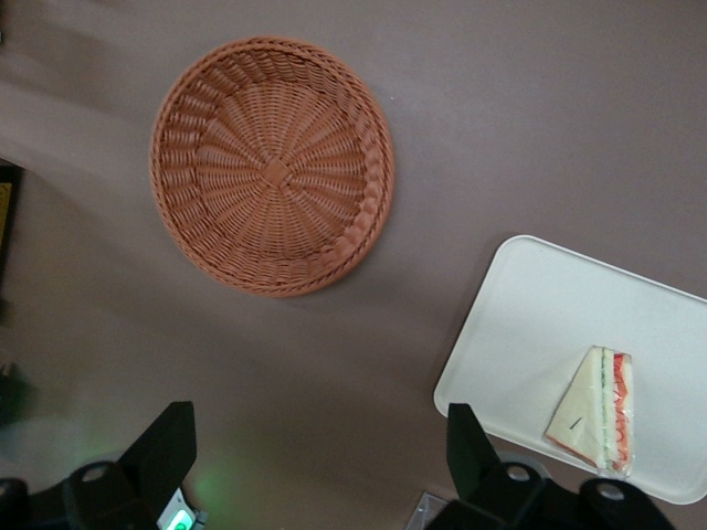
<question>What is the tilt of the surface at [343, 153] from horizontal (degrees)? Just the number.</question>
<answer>6</answer>
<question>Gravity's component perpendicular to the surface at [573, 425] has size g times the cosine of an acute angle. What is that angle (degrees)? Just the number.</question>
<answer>82</answer>
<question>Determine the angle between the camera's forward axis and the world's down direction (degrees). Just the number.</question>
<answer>14</answer>
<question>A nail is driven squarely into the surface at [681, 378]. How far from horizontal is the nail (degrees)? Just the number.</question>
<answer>90</answer>
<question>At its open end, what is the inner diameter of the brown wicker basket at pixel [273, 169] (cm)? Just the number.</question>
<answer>27</answer>
